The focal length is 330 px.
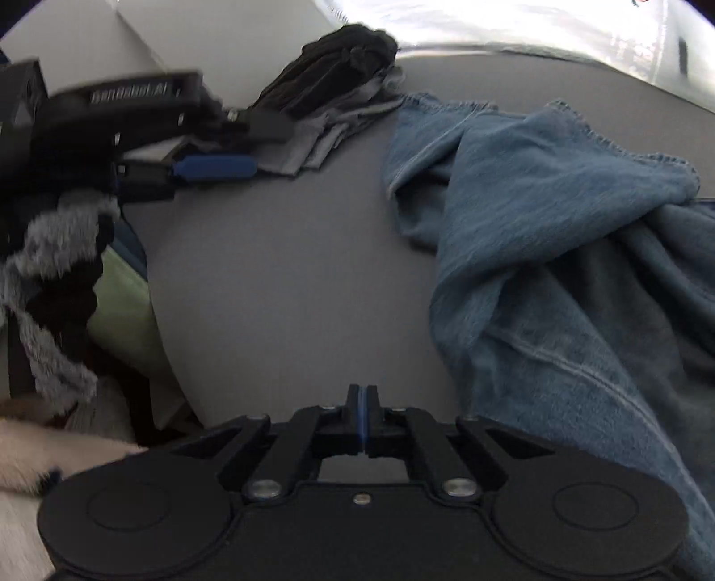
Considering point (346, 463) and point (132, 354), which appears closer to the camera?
point (346, 463)

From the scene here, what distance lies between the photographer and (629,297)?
0.164 meters

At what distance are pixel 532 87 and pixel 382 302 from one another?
385mm

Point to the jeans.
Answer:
[558,223]

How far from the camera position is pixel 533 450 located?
7.1 centimetres

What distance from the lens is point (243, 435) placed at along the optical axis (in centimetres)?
7.7

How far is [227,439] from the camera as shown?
79mm

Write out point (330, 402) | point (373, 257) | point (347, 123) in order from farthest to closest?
1. point (347, 123)
2. point (373, 257)
3. point (330, 402)

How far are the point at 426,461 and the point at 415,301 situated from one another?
185 millimetres

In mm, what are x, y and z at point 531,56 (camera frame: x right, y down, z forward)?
(294, -448, 404)

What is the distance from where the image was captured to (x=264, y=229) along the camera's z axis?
39.3 cm

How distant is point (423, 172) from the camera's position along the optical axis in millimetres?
305

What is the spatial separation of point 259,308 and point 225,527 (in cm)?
28.7

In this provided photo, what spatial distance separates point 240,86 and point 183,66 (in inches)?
6.10

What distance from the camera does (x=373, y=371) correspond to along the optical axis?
0.752 ft

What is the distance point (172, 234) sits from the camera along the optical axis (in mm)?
566

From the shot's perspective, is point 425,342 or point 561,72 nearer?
point 425,342

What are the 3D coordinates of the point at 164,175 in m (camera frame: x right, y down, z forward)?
(-0.146, -0.098, 0.198)

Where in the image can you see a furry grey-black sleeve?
(53,277)
